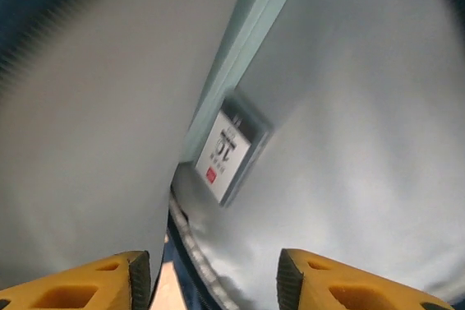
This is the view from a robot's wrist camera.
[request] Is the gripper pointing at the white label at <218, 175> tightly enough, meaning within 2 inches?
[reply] No.
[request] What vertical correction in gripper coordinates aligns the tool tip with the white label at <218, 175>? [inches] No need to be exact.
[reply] You'd move 3 inches down.
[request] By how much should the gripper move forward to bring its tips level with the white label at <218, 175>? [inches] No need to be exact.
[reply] 7 inches ahead.
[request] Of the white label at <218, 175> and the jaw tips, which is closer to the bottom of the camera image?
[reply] The jaw tips are closer to the bottom edge than the white label at <218, 175>.
